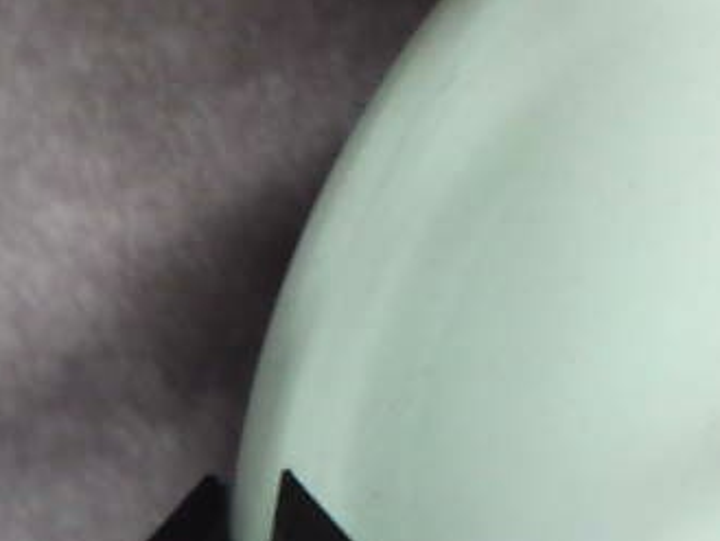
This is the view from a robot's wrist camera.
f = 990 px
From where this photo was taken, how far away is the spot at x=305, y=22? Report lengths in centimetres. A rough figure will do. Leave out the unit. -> 14
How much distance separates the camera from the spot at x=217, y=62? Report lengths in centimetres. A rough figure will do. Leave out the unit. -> 13
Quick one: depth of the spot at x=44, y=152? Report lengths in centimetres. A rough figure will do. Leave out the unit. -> 13
